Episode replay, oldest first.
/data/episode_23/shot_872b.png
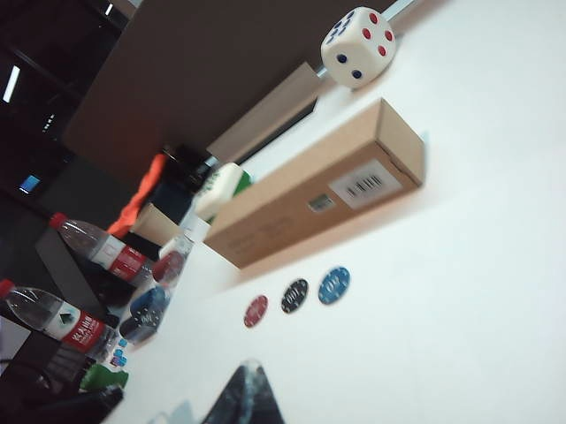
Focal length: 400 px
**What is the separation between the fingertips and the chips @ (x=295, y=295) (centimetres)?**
32.0 cm

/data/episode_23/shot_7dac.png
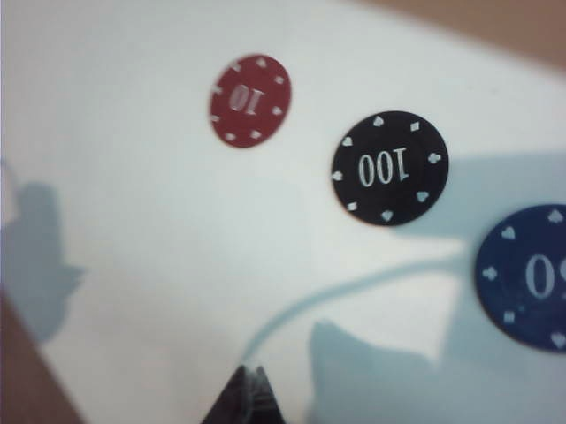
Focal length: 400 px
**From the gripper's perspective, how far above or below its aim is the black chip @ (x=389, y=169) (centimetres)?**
up 2.4 cm

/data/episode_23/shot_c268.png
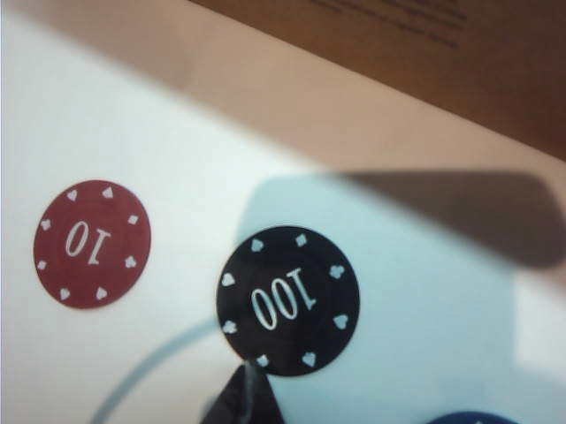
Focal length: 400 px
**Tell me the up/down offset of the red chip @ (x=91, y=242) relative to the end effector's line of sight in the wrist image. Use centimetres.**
up 1.0 cm

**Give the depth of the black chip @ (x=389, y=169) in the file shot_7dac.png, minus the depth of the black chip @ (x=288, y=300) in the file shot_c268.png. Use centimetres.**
2.7 cm

